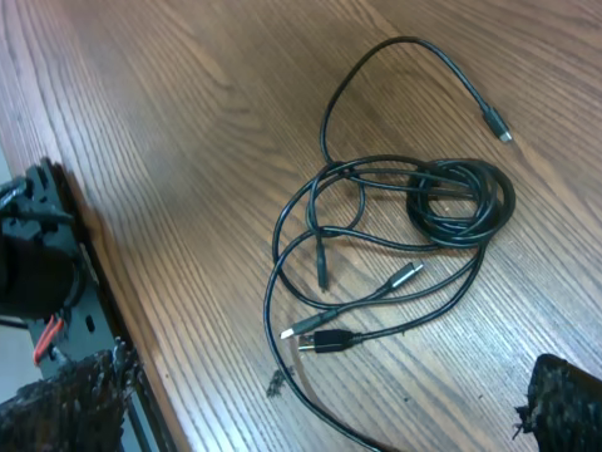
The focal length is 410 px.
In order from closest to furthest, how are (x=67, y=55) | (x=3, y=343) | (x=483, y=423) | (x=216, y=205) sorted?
(x=483, y=423)
(x=216, y=205)
(x=67, y=55)
(x=3, y=343)

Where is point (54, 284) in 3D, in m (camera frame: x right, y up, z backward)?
(-0.199, -0.047, -0.346)

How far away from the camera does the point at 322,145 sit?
37.0 cm

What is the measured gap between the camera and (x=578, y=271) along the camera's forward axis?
0.274 metres

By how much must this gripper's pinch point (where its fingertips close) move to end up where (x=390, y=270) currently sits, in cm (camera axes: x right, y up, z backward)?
(6.4, -0.1, -22.3)

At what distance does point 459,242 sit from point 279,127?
7.95 inches

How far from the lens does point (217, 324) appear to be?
35.0 centimetres

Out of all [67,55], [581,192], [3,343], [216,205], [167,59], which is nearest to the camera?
[581,192]

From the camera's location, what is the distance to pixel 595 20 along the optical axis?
32.6 cm

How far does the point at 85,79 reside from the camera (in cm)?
50.2

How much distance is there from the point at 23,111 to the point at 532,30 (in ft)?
1.872

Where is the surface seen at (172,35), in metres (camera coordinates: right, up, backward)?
(-0.148, 0.220, -0.481)

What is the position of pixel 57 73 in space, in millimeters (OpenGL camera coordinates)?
(-299, 188, -523)

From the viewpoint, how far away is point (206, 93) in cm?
43.6

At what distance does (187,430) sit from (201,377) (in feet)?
0.132

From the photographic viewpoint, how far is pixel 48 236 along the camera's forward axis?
400 mm

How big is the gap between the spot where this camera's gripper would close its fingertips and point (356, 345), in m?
0.224

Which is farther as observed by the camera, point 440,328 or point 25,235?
point 25,235

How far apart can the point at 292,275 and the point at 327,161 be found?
10.6 centimetres

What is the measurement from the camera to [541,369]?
8.7cm

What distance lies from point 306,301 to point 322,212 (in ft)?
0.253

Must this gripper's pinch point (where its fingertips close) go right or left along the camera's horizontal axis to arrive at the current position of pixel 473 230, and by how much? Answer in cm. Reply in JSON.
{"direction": "right", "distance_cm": 11.9}

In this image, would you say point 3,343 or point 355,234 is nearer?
point 355,234

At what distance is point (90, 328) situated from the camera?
362 millimetres

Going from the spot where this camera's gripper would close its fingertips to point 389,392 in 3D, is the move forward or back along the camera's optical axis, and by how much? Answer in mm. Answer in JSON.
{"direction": "forward", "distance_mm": 196}

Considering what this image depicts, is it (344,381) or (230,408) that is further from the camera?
(230,408)

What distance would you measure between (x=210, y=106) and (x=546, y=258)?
0.343m
